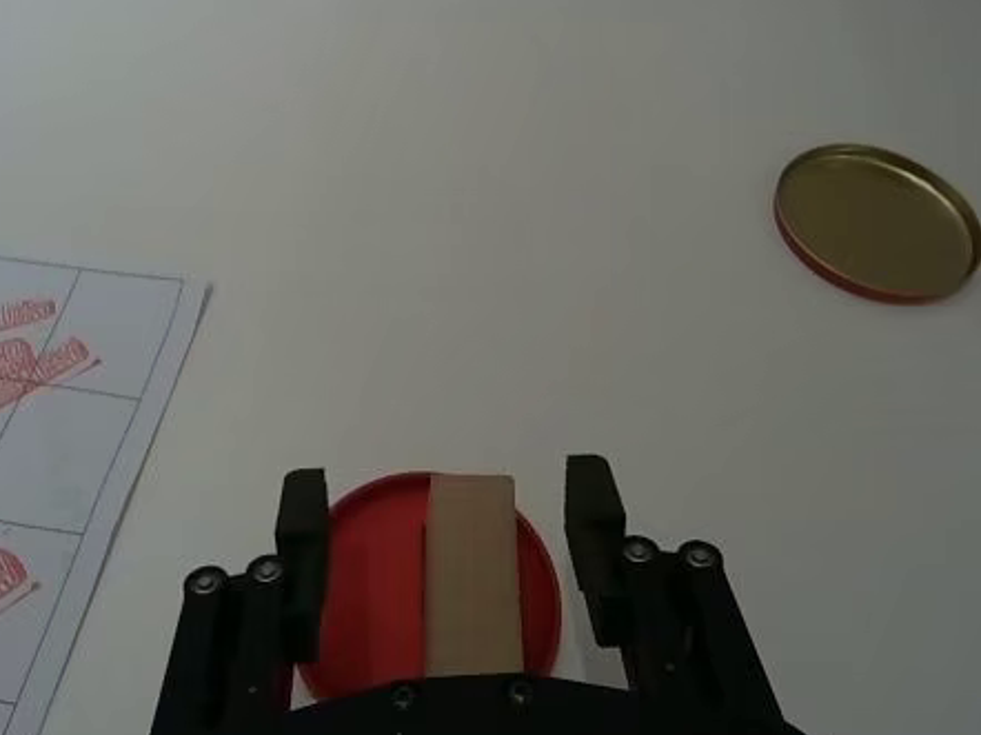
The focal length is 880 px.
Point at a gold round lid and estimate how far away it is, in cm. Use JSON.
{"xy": [866, 216], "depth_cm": 30.2}
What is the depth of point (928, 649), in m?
0.228
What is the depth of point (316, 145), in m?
0.308
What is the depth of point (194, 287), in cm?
27.3
